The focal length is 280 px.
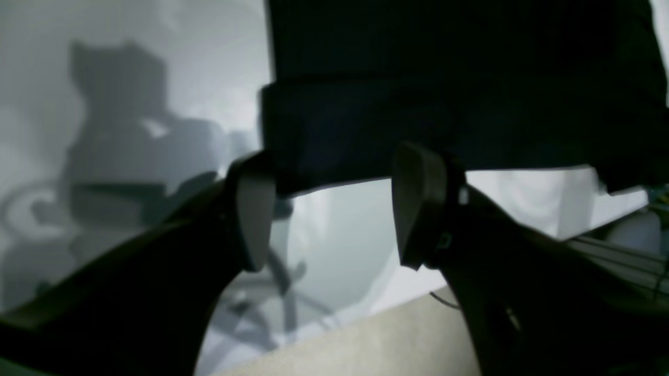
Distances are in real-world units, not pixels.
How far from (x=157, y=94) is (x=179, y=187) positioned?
0.187 feet

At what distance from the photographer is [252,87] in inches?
7.32

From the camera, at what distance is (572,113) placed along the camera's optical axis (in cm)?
33.4

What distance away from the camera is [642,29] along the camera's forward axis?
1.191ft

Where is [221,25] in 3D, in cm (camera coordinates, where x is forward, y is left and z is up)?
(17.2, 7.2, 10.1)

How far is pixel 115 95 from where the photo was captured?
0.158 meters

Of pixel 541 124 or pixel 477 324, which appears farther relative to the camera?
pixel 541 124

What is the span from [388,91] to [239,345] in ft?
0.776

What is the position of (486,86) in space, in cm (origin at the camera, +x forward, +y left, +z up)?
(28.3, -14.6, 10.5)

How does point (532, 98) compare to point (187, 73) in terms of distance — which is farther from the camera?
point (532, 98)

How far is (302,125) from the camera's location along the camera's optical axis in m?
0.208

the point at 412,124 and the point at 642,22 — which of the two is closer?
the point at 412,124

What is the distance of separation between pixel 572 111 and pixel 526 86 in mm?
83

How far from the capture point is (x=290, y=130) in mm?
205

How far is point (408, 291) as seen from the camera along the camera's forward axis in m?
0.274

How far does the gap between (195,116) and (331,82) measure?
0.097 m

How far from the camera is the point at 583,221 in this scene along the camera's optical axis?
0.398 metres

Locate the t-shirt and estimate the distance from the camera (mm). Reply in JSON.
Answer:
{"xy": [444, 78], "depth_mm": 261}
